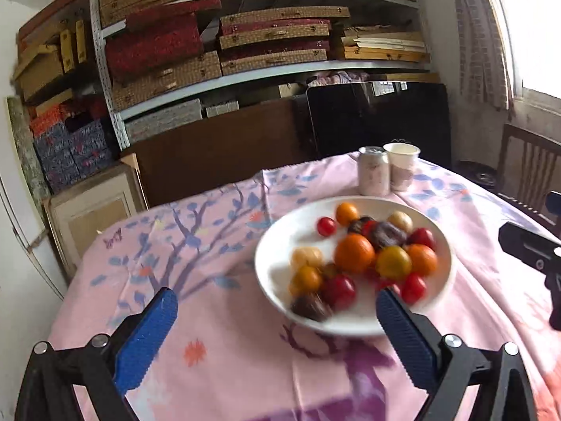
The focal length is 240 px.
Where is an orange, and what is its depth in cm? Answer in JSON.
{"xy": [355, 255], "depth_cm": 24.9}
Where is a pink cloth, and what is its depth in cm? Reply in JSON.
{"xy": [241, 393], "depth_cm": 19.0}
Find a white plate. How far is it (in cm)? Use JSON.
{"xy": [296, 230], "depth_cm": 37.2}
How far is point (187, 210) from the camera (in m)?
0.527
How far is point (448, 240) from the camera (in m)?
0.258
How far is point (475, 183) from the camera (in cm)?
95.9
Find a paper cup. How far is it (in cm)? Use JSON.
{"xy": [401, 155], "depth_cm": 40.2}
